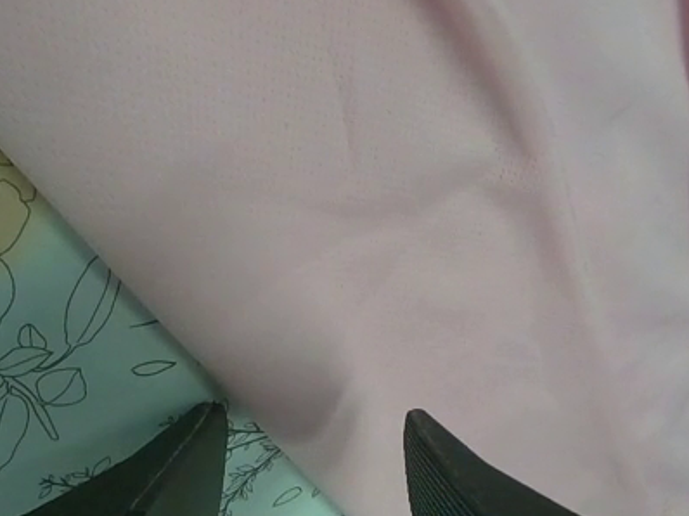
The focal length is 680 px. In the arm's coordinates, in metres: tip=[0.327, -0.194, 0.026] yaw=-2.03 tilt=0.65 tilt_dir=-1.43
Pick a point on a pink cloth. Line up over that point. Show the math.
Pink cloth: at (527, 177)
Spot straight below the gripper: (285, 397)
Offset right in the picture: about 0.069 m
Offset up in the picture: about 0.041 m
Picture right, in the arm's axes = (cos(yaw), sin(yaw)) = (cos(-2.03), sin(-2.03)) = (-0.443, -0.896)
Picture up, in the arm's axes = (-sin(yaw), cos(yaw)) = (0.896, -0.443)
Move = offset right * picture right + offset up * picture up = 0.069 * (-0.443, -0.896) + 0.041 * (0.896, -0.443) = (0.006, -0.080) m
Goal = tip + move = (0.327, -0.194) + (0.006, -0.080) = (0.333, -0.274) m
Distance to move = sqrt(0.006^2 + (-0.080)^2) = 0.080 m
Lined up before moving (within 0.02 m)? 0.080 >= 0.02, so no
